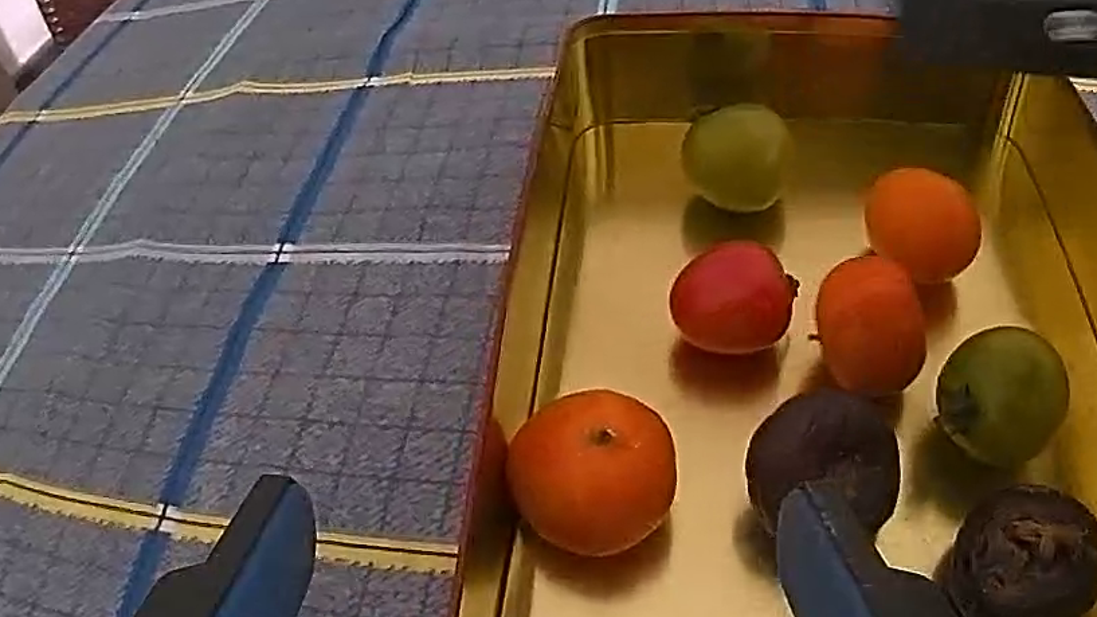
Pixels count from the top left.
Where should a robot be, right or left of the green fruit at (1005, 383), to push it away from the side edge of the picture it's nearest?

Right.

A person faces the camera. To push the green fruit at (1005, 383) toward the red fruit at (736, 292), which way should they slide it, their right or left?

Right.

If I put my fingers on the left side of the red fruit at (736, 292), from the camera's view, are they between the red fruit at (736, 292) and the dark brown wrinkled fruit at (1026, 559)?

No.

